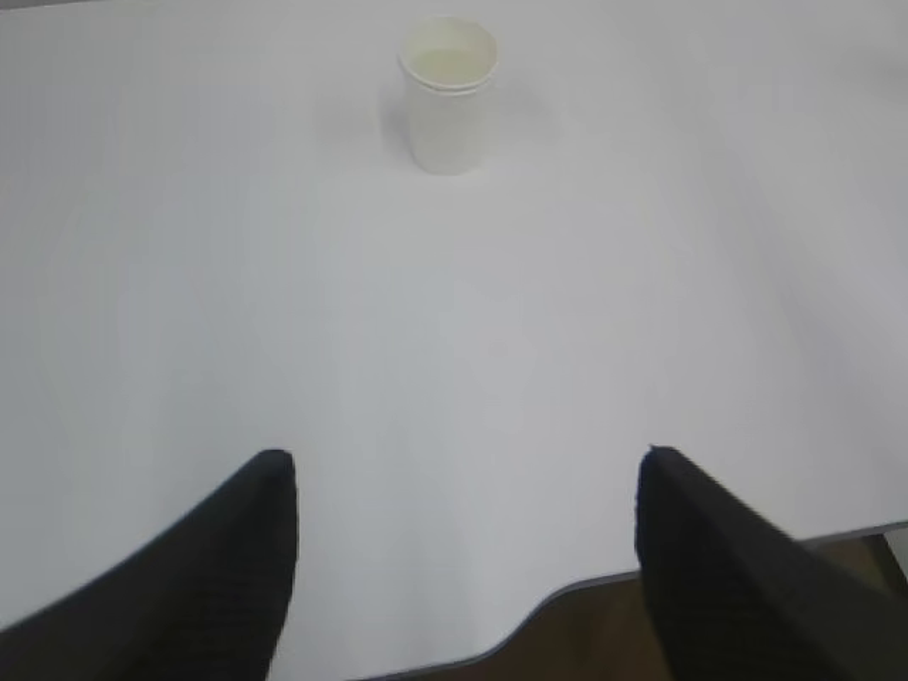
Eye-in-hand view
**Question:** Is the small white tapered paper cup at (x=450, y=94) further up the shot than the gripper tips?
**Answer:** Yes.

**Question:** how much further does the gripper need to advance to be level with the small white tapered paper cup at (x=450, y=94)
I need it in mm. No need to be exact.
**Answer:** Roughly 349 millimeters.

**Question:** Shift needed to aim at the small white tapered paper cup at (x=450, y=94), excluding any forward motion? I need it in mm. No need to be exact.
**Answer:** Left: 7 millimeters / up: 46 millimeters.

